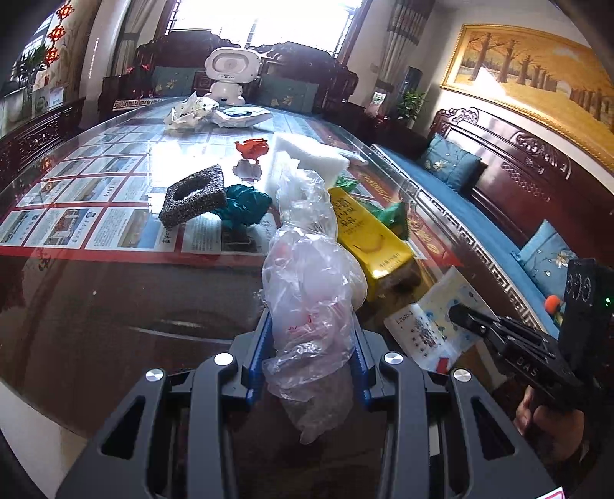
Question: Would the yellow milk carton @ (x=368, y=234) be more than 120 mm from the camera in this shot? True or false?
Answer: True

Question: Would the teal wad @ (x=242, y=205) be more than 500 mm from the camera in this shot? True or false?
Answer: False

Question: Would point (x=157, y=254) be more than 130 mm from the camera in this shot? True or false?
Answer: True

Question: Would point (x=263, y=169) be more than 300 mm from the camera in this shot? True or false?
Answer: True

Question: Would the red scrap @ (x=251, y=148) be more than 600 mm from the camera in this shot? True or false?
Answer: False

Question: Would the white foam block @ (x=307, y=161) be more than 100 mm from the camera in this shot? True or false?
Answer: True

